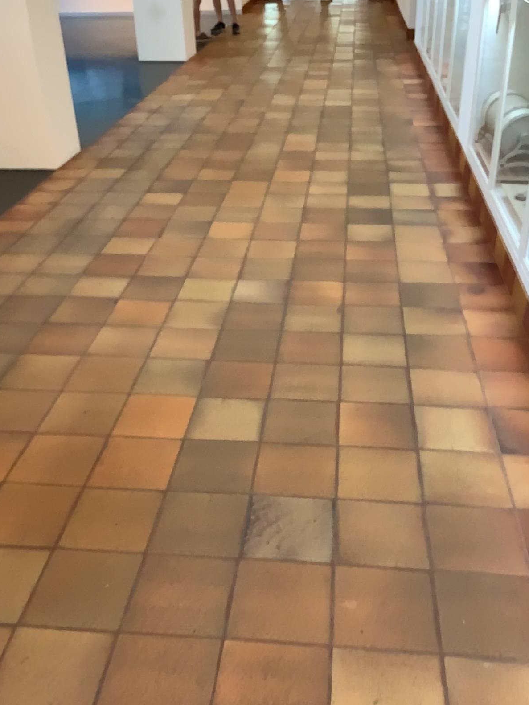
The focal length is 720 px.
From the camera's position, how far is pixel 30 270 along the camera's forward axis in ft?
11.8

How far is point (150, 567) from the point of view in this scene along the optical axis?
6.19 ft

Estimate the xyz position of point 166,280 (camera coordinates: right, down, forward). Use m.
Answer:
(-0.46, -0.34, 3.41)

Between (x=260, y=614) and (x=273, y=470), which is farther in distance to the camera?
(x=273, y=470)

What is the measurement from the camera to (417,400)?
8.24 feet

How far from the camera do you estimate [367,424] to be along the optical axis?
240cm

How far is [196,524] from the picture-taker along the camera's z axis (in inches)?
79.6

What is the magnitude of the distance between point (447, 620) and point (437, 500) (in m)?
0.42

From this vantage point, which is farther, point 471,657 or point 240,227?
point 240,227

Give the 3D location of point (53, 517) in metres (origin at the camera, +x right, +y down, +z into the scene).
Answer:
(-0.60, 0.47, 2.06)

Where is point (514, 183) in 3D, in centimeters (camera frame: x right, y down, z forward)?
(130, -88, 369)

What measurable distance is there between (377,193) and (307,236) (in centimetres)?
83

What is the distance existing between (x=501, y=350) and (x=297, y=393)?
2.80ft

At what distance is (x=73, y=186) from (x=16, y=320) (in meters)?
1.90

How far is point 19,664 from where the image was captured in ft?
5.43

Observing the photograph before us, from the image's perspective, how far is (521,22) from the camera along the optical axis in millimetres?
3403

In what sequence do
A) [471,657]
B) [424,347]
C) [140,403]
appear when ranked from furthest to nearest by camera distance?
1. [424,347]
2. [140,403]
3. [471,657]

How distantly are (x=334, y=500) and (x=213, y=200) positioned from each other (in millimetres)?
2723

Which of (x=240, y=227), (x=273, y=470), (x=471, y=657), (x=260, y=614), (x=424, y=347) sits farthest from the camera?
(x=240, y=227)

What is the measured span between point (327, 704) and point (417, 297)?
2024 millimetres

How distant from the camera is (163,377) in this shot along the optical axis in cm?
268

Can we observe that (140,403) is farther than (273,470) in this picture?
Yes

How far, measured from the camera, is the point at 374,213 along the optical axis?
4.13 m
